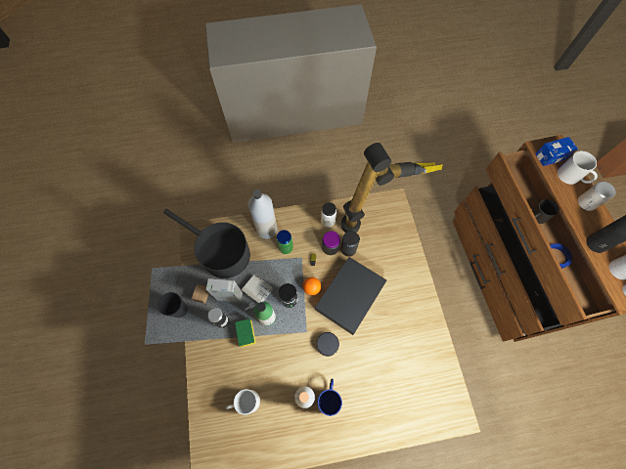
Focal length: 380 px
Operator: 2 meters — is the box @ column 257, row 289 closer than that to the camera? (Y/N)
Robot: Y
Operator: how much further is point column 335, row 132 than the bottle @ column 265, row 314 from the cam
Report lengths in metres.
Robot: about 1.3 meters
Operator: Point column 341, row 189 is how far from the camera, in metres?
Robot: about 2.4 meters
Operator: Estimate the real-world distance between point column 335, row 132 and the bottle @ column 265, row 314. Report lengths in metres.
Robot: about 1.6 meters
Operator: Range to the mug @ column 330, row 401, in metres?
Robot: about 1.3 meters
